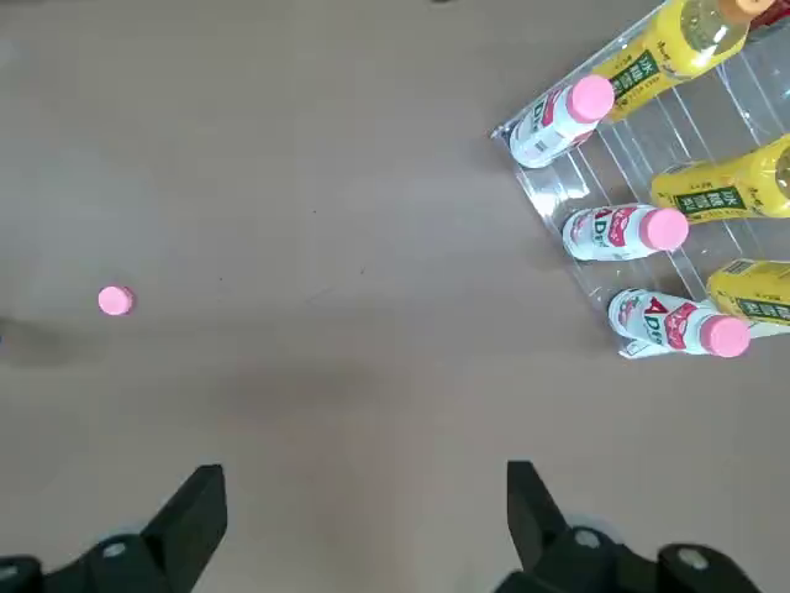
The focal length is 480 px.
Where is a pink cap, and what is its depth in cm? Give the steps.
Location: (590, 99)
Edges: (590, 75), (590, 122)
Size in pixels = 122 - 75 = 47 px
True size ~ 4.0 cm
Distance from the camera = focal length * true size / size in pixels = 480 * 4.0 / 47 = 40.9 cm
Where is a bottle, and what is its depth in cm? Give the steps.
Location: (679, 324)
Edges: (672, 348), (686, 299)
Size in pixels = sqrt((686 - 672)**2 + (348 - 299)**2) = 51 px
True size ~ 5.4 cm
Distance from the camera = focal length * true size / size in pixels = 480 * 5.4 / 51 = 50.8 cm
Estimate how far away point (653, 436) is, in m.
0.661
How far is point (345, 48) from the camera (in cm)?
60.9
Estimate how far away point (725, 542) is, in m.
0.676
